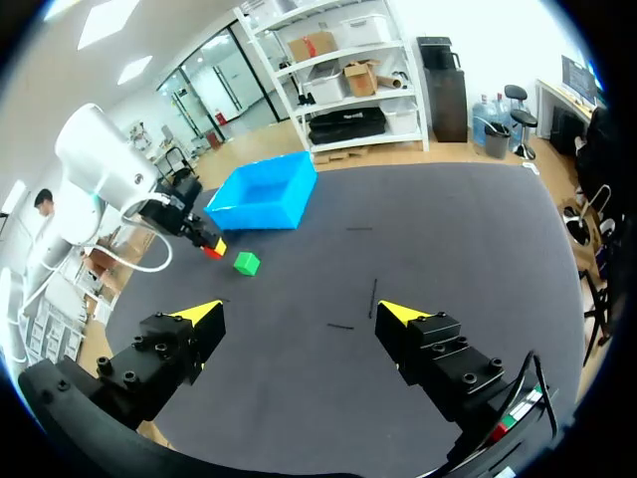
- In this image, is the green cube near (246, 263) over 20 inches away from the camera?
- No
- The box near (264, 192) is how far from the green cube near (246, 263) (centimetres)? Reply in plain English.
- The straight-line distance between the green cube near (246, 263) and the box near (264, 192) is 24 centimetres.
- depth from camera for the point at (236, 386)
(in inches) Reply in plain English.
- Relative to the camera, the point at (236, 386) sits at a depth of 9 inches.
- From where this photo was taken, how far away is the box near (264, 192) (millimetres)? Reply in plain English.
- The distance from the camera to the box near (264, 192) is 533 millimetres.
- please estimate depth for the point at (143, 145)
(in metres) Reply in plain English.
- Looking through the camera, the point at (143, 145) is about 3.37 metres away.
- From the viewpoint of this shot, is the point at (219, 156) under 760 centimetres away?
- Yes
